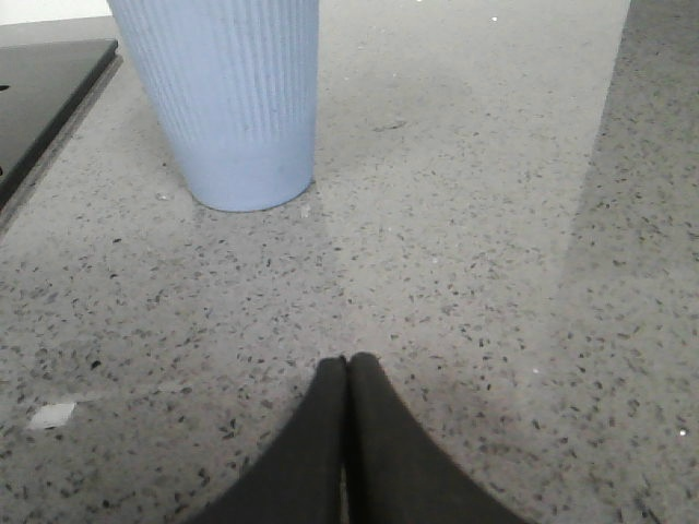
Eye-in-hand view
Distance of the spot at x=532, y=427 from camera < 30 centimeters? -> yes
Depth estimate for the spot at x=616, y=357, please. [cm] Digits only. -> 15.6
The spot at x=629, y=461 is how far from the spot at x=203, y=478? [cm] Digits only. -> 10.4
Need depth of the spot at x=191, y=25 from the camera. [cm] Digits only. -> 17.1
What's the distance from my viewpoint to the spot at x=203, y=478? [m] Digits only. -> 0.133
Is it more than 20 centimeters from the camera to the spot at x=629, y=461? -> no
